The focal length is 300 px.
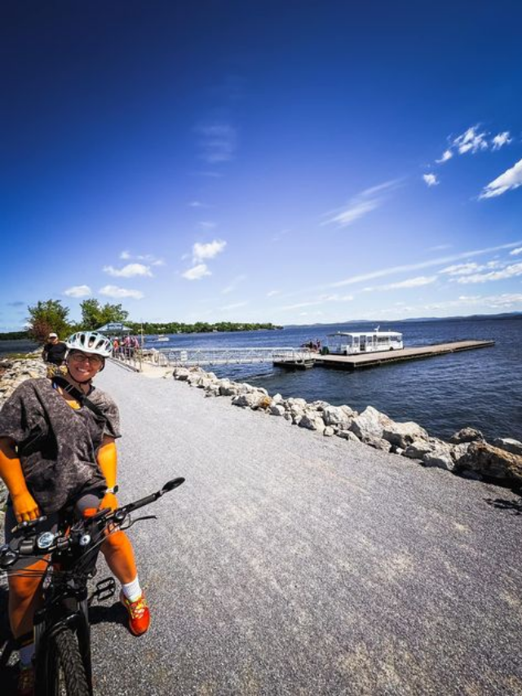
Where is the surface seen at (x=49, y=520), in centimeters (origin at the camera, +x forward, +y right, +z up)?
(220, -153, -125)

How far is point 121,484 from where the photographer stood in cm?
559

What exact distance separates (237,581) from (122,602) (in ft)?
3.73

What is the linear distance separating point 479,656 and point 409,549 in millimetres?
1202

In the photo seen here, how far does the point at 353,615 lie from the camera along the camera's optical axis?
284 cm

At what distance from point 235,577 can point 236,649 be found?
0.75 meters

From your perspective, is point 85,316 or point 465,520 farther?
point 85,316

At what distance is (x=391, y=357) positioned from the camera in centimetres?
3306

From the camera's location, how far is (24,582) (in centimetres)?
211

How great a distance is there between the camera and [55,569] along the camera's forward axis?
7.47ft

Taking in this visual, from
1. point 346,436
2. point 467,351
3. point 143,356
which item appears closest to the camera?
point 346,436

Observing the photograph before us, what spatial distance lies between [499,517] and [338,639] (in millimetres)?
3163

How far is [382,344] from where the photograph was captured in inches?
1550

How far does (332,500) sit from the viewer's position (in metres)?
4.80

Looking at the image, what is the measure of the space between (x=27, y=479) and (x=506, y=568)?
4.79 m

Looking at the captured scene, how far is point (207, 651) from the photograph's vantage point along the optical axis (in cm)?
257

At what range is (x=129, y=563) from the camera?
2.63 m

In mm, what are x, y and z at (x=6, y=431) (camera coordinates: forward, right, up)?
(2018, -1695, -553)

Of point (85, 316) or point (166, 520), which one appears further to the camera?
point (85, 316)

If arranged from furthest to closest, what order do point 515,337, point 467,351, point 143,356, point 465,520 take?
1. point 515,337
2. point 467,351
3. point 143,356
4. point 465,520

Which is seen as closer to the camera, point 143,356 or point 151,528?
point 151,528

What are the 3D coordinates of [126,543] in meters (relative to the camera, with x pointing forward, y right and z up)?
(2.58, -1.14, -1.66)

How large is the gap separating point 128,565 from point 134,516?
248 cm
